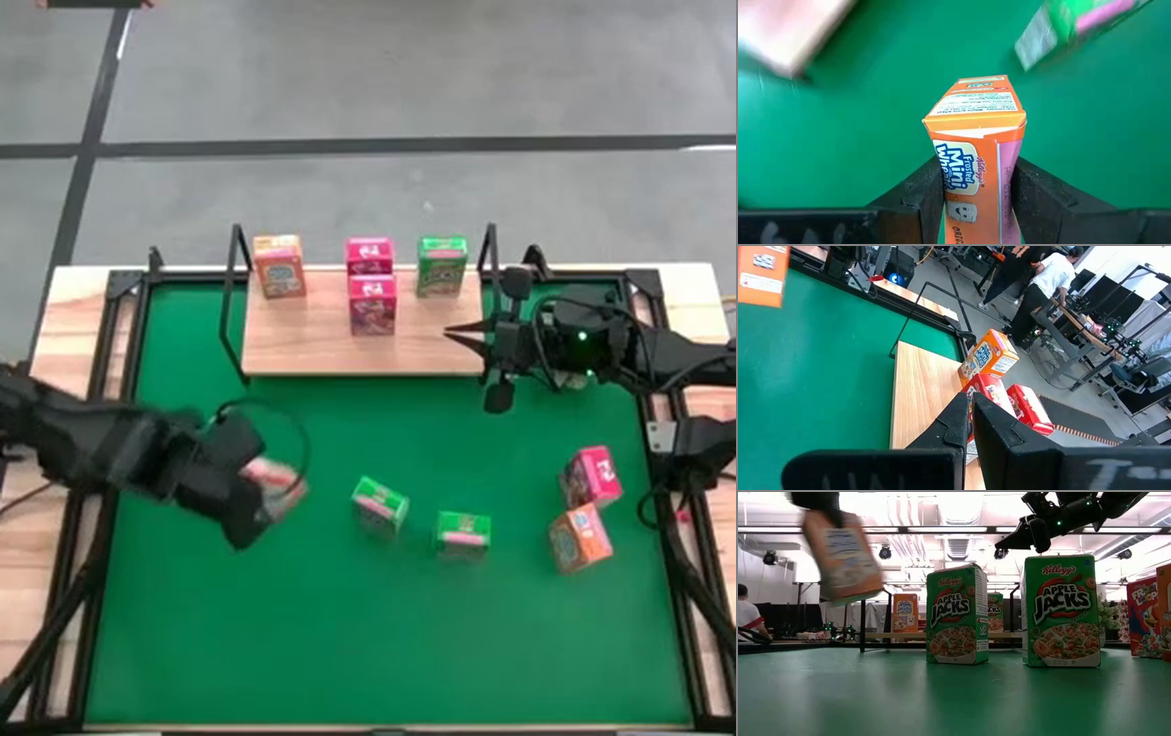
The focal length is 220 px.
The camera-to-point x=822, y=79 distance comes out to 29.5 centimetres.
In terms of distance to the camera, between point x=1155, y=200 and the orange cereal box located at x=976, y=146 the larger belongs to point x=1155, y=200.
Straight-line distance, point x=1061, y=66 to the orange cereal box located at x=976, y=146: 28.1 centimetres.
